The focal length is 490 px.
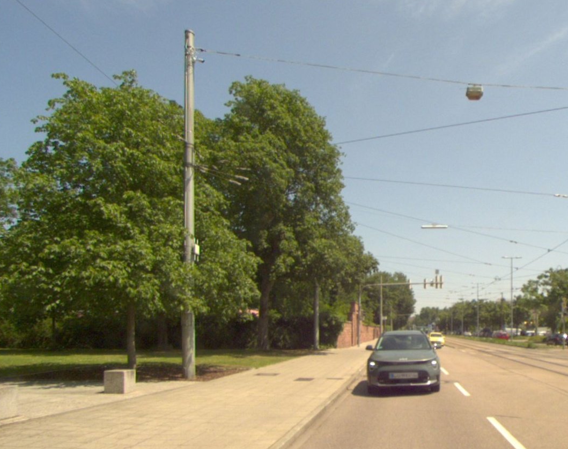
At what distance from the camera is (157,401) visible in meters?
11.2

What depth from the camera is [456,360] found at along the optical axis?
2110 centimetres

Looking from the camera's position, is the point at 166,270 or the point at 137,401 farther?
the point at 166,270

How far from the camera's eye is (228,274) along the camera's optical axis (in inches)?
656

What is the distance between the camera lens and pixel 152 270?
15.3 meters

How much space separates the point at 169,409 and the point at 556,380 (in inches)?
427

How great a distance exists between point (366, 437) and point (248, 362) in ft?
49.2

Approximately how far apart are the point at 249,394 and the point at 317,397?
180 centimetres

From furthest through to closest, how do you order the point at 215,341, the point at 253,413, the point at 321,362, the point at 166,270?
the point at 215,341 > the point at 321,362 > the point at 166,270 > the point at 253,413

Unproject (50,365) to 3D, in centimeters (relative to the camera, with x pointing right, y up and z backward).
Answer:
(-841, -543, -2047)

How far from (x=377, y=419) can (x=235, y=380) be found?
732 centimetres

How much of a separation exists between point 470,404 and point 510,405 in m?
0.84

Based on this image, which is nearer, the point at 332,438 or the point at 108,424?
the point at 332,438

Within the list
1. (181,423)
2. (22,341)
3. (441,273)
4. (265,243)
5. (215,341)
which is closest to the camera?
(181,423)

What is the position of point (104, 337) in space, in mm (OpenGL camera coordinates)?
(-10990, -7455, -34445)

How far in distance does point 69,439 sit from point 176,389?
5954mm

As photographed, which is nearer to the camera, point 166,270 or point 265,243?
point 166,270

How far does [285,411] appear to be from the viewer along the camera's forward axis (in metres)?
9.52

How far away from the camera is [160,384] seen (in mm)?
14553

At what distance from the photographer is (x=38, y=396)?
12.2 metres

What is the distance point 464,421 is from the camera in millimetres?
7368

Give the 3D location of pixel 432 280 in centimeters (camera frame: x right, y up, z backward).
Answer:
(1248, -438, -4002)

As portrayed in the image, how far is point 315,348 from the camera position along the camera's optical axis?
1255 inches
